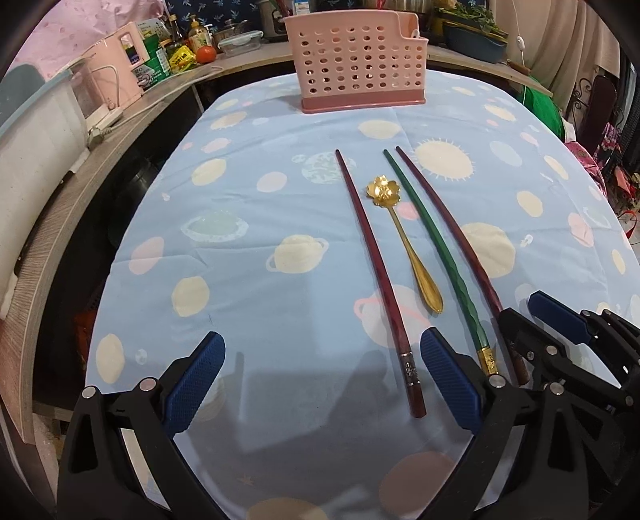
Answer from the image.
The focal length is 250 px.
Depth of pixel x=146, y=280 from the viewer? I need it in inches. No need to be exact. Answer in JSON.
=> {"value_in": 7}
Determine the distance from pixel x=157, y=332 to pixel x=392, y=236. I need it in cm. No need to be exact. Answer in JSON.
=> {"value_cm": 20}
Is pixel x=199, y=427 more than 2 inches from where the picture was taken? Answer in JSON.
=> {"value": true}
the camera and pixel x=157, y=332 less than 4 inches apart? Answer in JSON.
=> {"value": false}
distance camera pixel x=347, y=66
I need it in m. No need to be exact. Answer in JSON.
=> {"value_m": 0.24}
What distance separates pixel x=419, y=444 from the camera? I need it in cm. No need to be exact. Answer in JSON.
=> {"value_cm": 10}
